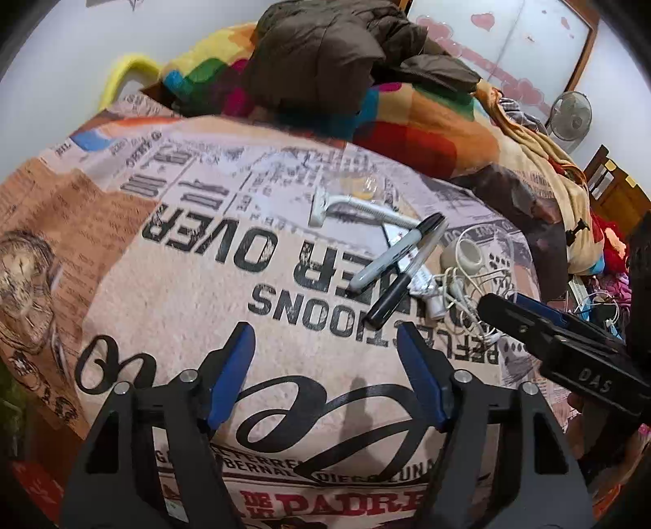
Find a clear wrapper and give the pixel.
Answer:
(362, 185)

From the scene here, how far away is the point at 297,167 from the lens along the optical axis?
0.251m

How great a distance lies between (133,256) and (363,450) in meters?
0.215

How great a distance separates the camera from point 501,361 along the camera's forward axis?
0.550 ft

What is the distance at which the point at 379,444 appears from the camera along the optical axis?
0.121m

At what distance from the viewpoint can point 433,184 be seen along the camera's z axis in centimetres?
29.3

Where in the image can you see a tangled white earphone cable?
(468, 293)

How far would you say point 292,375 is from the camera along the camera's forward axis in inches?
5.42

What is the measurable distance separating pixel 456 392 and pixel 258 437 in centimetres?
11.0

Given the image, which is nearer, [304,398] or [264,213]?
[304,398]

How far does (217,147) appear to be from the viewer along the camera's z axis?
0.254 metres

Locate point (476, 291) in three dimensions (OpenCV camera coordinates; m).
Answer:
(0.142, 0.028, 0.205)

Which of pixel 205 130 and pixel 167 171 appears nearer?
pixel 167 171

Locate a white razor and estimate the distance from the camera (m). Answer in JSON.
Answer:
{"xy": [369, 208], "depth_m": 0.218}

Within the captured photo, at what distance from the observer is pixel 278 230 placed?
197mm

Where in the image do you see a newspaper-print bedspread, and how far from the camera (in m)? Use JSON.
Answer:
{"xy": [183, 285], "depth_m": 0.154}

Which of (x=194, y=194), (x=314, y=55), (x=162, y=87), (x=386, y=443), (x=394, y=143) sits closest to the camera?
(x=386, y=443)

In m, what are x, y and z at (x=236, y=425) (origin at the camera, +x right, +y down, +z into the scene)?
(-0.052, 0.094, 0.114)

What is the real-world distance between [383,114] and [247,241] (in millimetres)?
313

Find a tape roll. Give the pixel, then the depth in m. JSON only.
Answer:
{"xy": [466, 254], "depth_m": 0.203}

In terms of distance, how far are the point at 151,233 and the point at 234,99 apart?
384mm

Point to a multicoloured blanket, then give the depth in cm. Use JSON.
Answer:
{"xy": [427, 122], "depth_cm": 34.4}
